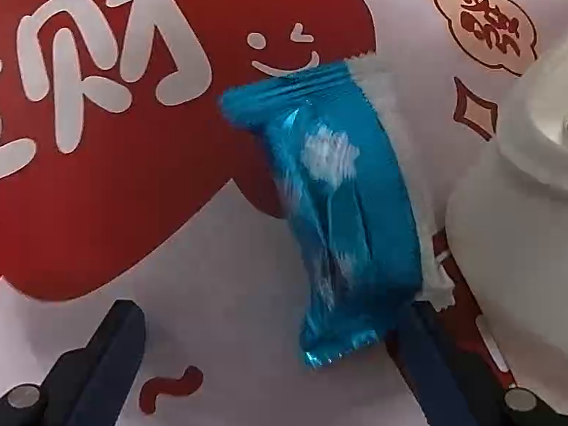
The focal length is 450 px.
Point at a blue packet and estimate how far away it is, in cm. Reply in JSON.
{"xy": [328, 125], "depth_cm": 11.1}
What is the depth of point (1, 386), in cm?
11.4
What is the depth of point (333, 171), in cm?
10.9
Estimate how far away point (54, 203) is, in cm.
13.4
